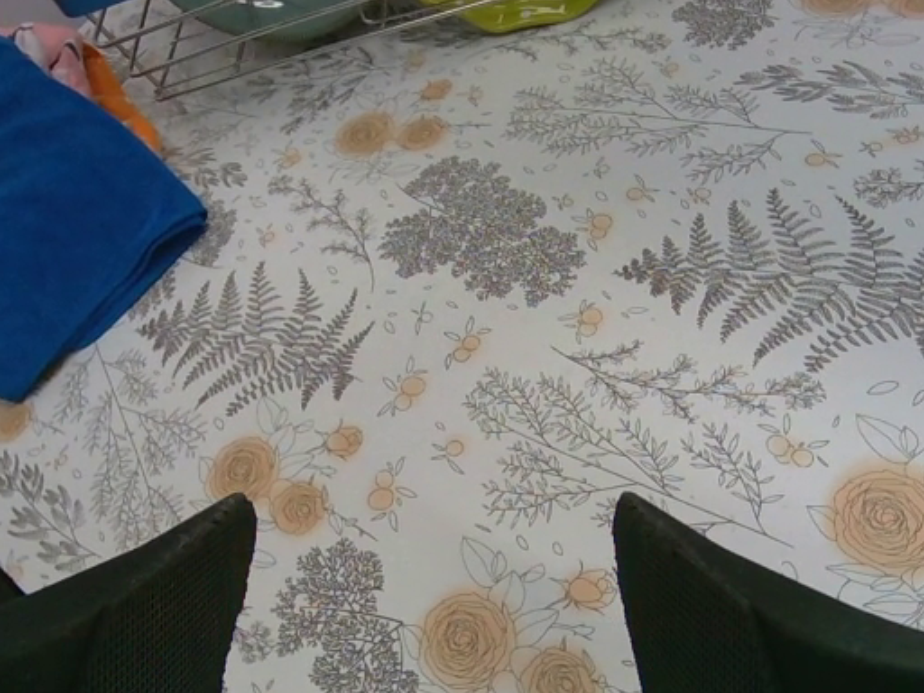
How far should the end effector advance along its axis to be level with the lime-green plate @ 554,4? Roughly is fine. Reply in plain English.

Looks like 41 cm.

What's the horizontal offset of the lime-green plate @ 554,4 from the tool tip in this view? Roughly is fine. Reply in plain English.

Roughly 7 cm right for the lime-green plate @ 554,4.

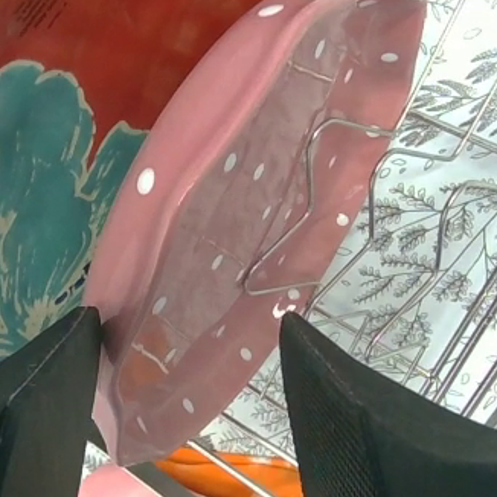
How far should the end effector advance along its axis to be level with the pink plate @ 215,246? Roughly is fine. Reply in plain English.

Looks like 5 cm.

What's the horizontal offset of the pink plate @ 215,246 from the tool tip in this view? Roughly is fine. Reply in plain English.

Roughly 1 cm right for the pink plate @ 215,246.

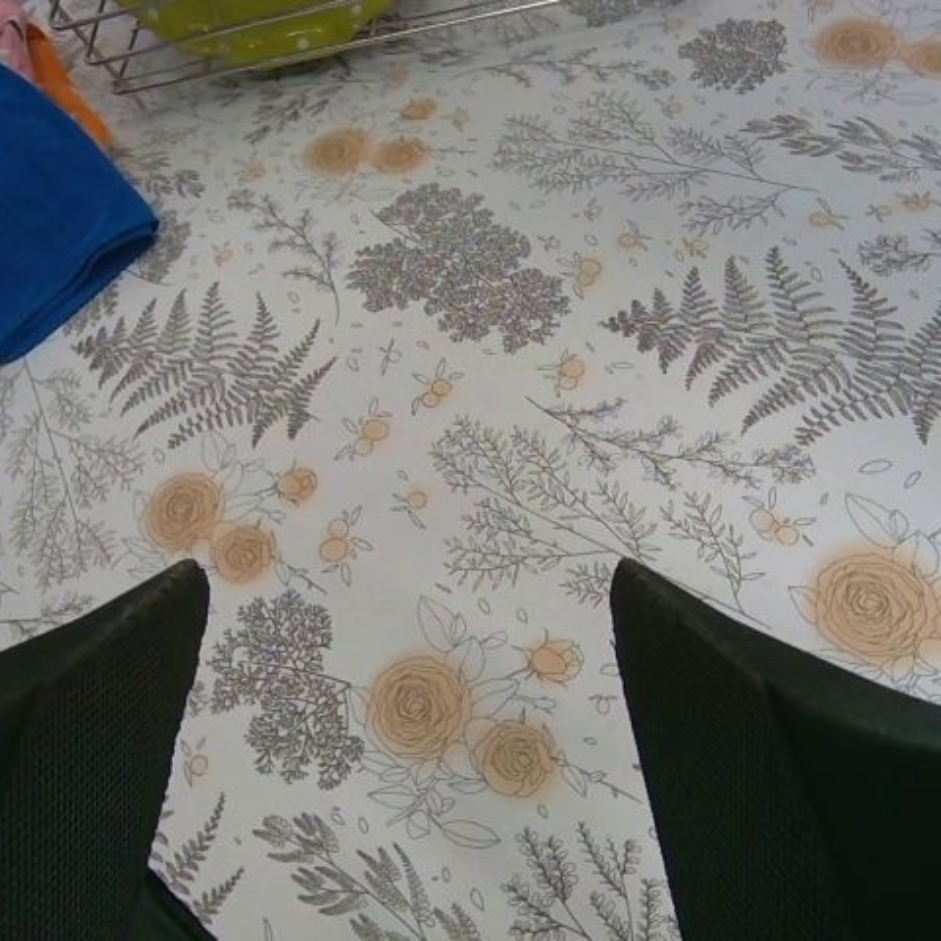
How far should the end effector advance along its axis to be level with the lime-green plate @ 291,38? Roughly is fine. Reply in plain English.

Looks like 43 cm.

What's the horizontal offset of the lime-green plate @ 291,38 from the tool tip in this view? Roughly is fine. Reply in plain English.

Roughly 8 cm left for the lime-green plate @ 291,38.

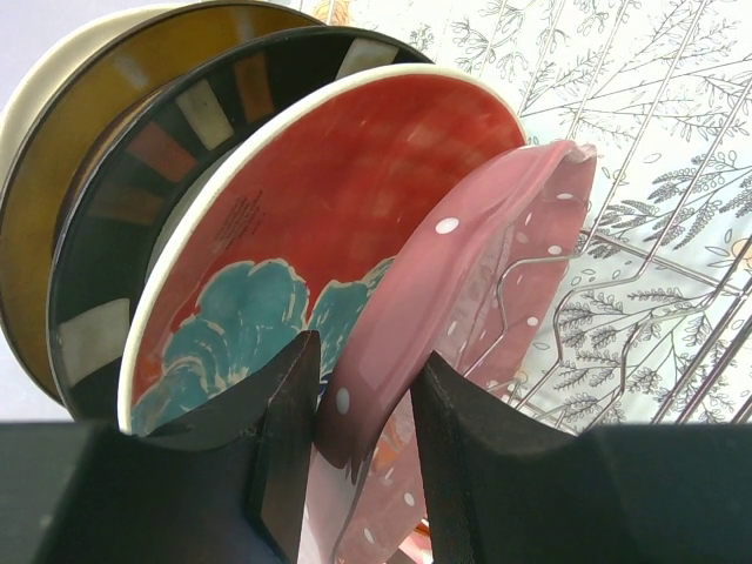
What's the horizontal offset of the pink plate @ 518,208 from the tool tip in this view? Roughly is fine. Reply in plain English.

Roughly 4 cm right for the pink plate @ 518,208.

